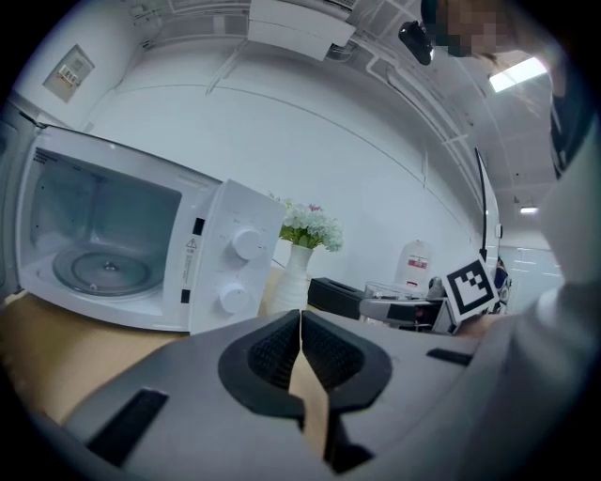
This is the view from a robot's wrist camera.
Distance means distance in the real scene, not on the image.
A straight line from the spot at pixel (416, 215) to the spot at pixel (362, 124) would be 1.23m long.
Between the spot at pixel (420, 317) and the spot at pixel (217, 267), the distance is 0.27m.
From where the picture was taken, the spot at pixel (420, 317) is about 0.13m away.
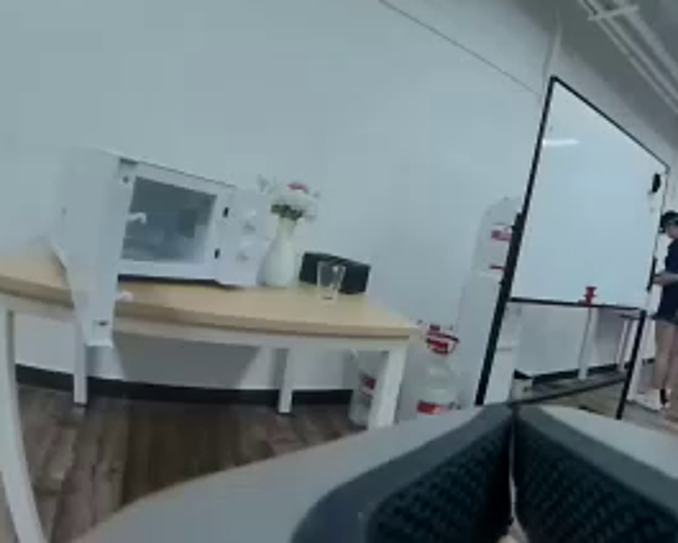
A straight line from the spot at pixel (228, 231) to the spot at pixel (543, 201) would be 1.08m long.
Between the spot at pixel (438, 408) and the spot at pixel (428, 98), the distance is 1.65m.
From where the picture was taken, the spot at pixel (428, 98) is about 2.03m away.
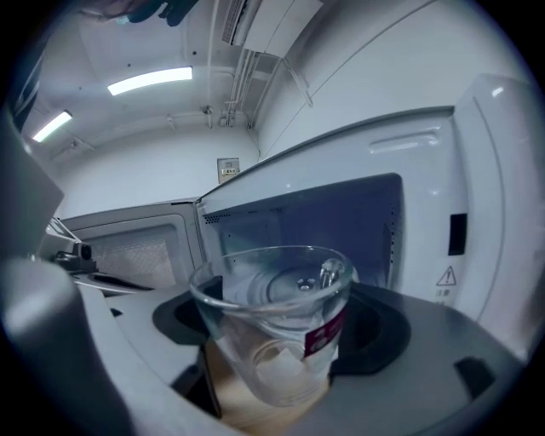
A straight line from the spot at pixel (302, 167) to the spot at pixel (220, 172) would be 2.78m long.
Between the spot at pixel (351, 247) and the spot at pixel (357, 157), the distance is 0.29m.
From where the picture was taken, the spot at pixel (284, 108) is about 1.54m away.
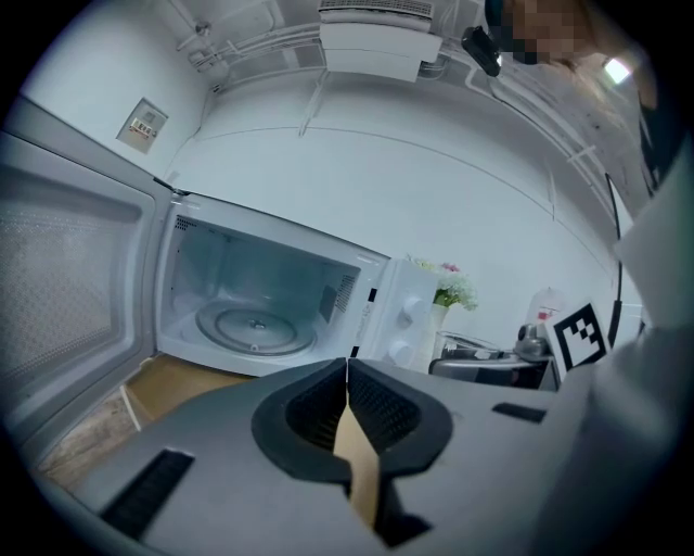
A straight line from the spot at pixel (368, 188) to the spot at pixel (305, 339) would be 1.12m long.
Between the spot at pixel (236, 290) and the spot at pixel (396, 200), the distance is 1.11m.
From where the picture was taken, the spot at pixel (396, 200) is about 1.08m away.
